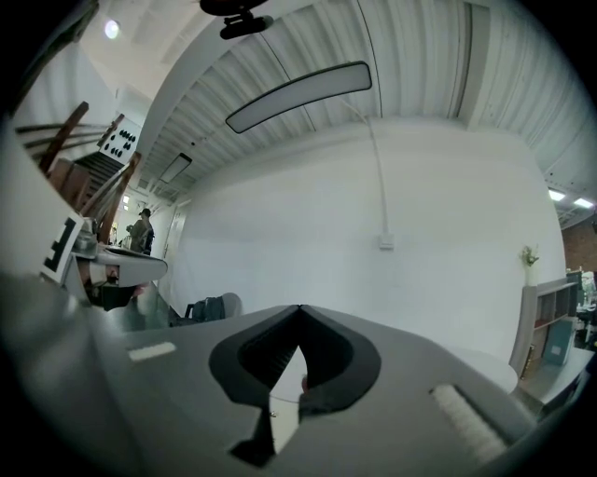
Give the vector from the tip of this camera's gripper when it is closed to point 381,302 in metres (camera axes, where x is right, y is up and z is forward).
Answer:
(0.478, -0.338, 0.593)

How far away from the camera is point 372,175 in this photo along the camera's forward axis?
92.2cm

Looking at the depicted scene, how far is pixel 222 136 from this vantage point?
4.704 feet

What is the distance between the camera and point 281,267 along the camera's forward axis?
1.04 metres

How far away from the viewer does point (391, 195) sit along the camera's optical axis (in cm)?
83.1

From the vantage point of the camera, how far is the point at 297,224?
108.4 cm

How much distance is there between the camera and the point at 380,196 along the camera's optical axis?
0.86 metres

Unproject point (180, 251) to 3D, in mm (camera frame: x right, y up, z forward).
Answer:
(-2057, -271, 1942)

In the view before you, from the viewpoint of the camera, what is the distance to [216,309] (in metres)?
1.07

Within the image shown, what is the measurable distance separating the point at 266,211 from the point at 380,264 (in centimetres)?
102.1

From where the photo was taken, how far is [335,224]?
37.51 inches

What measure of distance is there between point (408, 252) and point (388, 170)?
60.6cm

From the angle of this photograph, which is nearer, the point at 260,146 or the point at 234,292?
the point at 234,292

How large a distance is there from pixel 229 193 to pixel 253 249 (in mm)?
941

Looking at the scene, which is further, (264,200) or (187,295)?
(187,295)

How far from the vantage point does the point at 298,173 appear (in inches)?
48.54

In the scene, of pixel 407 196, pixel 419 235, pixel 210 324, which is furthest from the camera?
pixel 407 196

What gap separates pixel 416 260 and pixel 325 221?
64.5 centimetres

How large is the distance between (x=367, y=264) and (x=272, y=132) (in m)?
1.67

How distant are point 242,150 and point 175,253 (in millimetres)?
2132

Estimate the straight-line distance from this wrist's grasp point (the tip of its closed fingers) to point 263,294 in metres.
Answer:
1.07

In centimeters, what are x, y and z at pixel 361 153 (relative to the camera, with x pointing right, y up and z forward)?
(50.2, 68.2, 100.8)

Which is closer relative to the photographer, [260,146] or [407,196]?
[407,196]

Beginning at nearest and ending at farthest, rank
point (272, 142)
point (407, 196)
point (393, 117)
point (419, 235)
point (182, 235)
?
point (419, 235) → point (407, 196) → point (393, 117) → point (272, 142) → point (182, 235)

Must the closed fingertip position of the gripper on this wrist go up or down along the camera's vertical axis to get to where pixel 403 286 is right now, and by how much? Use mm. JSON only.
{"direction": "down", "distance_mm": 243}

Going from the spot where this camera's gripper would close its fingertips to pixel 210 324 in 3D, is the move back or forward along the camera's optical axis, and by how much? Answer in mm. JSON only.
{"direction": "back", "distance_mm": 42}

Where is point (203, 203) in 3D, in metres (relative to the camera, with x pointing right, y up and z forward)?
(-1.555, 0.509, 1.945)
